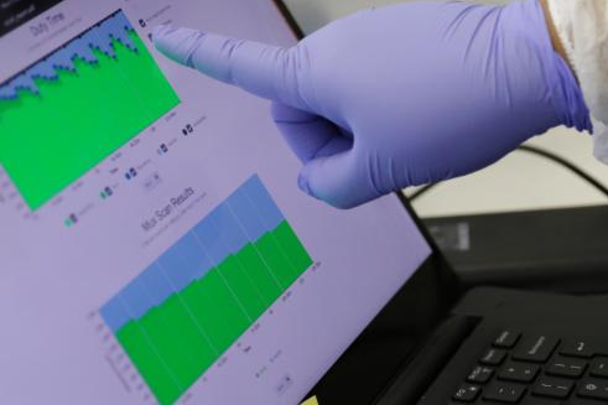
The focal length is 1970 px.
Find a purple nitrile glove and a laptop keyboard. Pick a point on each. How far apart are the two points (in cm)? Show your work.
Purple nitrile glove: at (399, 92), depth ~ 81.8 cm
Laptop keyboard: at (591, 374), depth ~ 86.8 cm
Offset in the image plane ~ 15.2 cm
Depth offset = 86.8 - 81.8 = 5.0 cm
Total distance = sqrt(offset in the image plane**2 + depth offset**2) = sqrt(15.2**2 + 5.0**2) = 16.0 cm
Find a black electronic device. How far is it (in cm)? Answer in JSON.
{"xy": [538, 249], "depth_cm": 102.3}
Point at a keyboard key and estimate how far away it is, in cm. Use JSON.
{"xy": [598, 349], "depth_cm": 88.8}
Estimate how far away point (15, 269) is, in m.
0.79
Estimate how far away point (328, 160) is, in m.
0.85
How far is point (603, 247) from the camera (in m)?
1.02
